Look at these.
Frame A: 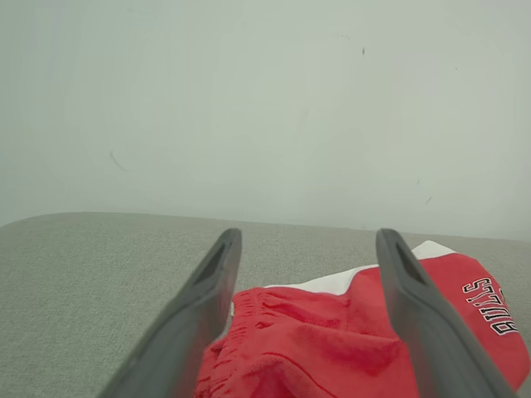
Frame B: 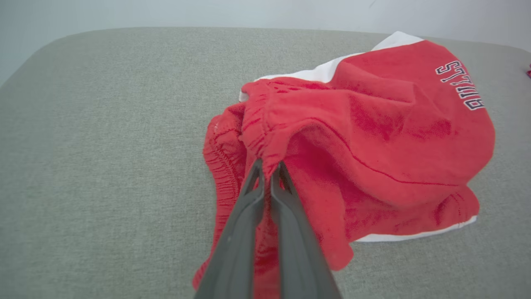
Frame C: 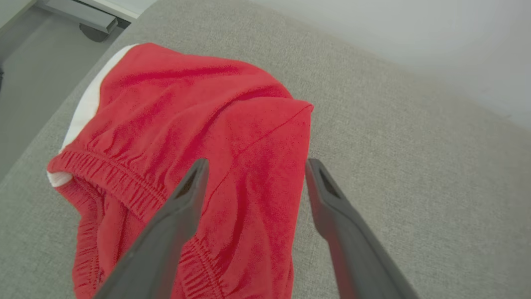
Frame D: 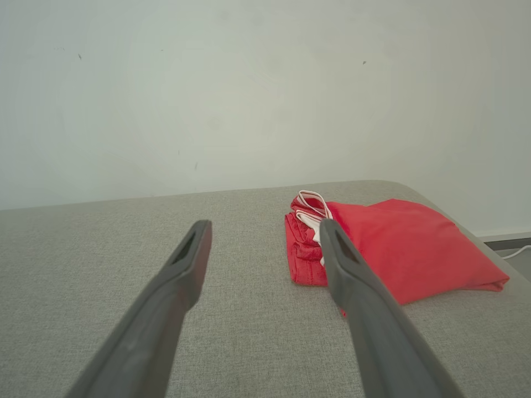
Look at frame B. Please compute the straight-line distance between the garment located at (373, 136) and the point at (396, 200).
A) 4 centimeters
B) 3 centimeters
A)

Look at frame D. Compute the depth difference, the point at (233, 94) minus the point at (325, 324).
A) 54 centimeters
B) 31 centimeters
B)

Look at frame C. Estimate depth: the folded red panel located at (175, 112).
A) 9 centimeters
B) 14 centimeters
B)

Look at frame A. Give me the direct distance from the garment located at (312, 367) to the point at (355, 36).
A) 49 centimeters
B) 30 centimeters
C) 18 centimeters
A)

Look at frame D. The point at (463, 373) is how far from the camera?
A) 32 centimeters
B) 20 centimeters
B)

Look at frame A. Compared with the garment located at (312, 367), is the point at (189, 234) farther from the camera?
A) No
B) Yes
B)

